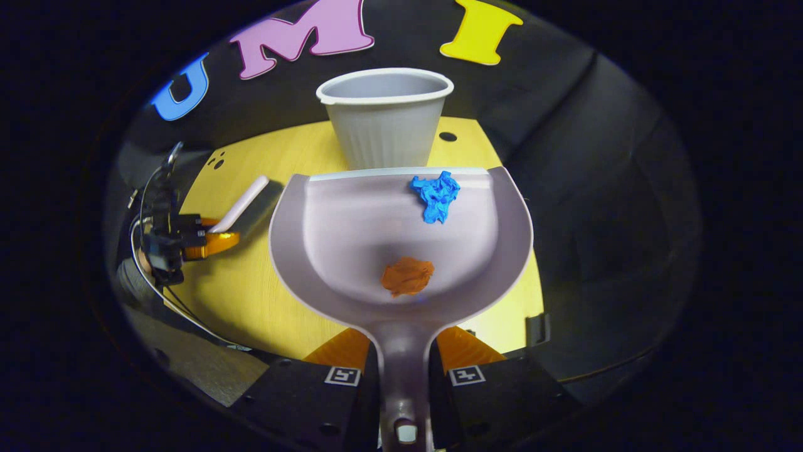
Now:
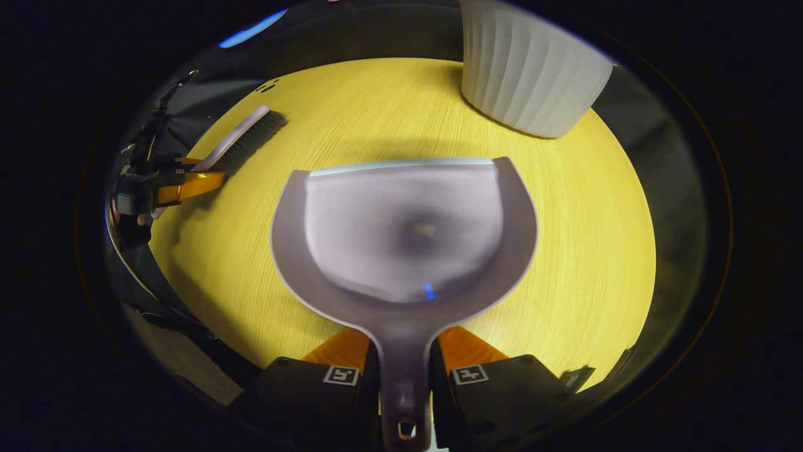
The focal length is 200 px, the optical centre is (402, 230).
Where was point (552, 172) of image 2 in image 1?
hidden
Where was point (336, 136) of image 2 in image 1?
hidden
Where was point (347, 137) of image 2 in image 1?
hidden
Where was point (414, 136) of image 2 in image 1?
hidden
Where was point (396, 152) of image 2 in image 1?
hidden
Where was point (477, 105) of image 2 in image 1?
hidden
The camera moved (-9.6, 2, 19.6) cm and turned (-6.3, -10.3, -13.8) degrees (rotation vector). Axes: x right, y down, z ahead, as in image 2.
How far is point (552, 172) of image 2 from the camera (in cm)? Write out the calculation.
In image 1: hidden, so can't triangulate
Depth ≈ 17.6 cm
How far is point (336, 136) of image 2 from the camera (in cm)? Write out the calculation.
In image 1: hidden, so can't triangulate
Depth ≈ 21.1 cm
